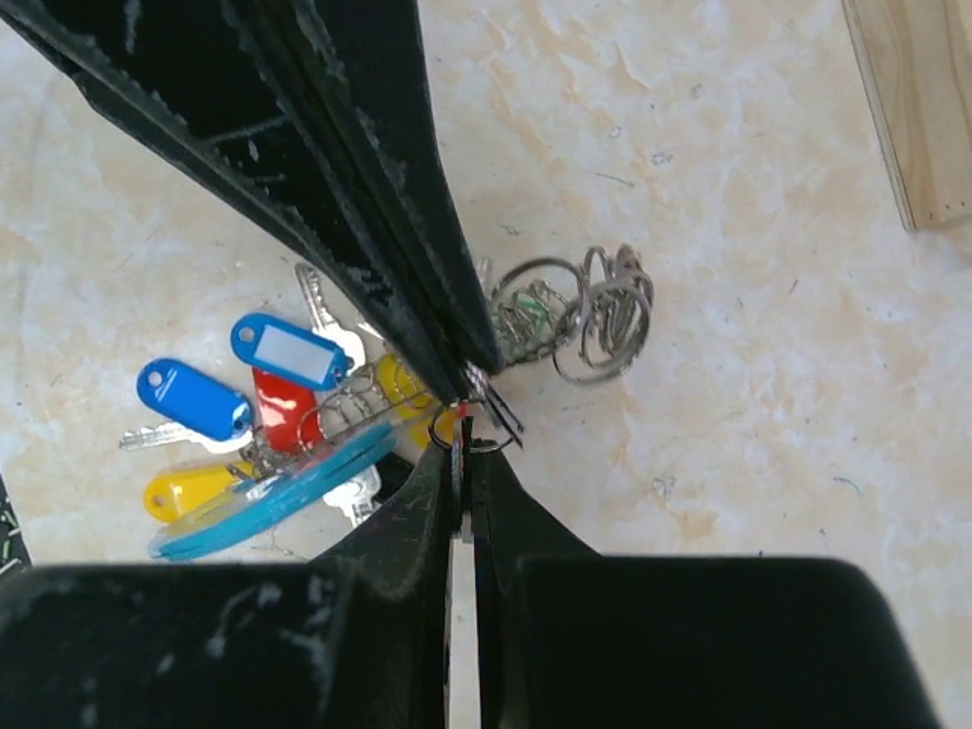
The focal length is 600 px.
**Approach-axis distance from fingertips to the red-tagged key near (284, 403), please. Answer in cm.**
7.0 cm

**Looking down the gripper's axis, how far ahead of the tips is the silver key near (325, 325), in cm?**
9.7 cm

**In this wrist-cam shot, is the silver key near (325, 325) on the left or the right side of the fingers?**
Left

